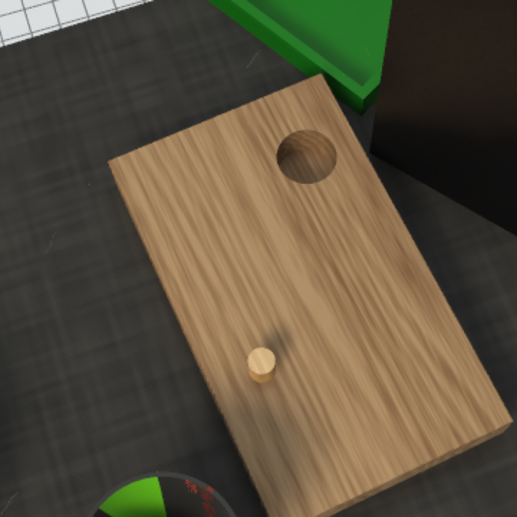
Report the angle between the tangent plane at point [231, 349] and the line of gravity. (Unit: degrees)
90 deg.
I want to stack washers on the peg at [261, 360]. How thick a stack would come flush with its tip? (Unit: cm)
1.4 centimeters.
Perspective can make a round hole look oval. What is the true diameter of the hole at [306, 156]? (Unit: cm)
2.8 centimeters.
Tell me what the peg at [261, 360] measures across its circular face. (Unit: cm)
1.1 centimeters.
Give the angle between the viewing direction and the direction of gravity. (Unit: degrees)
21 deg.
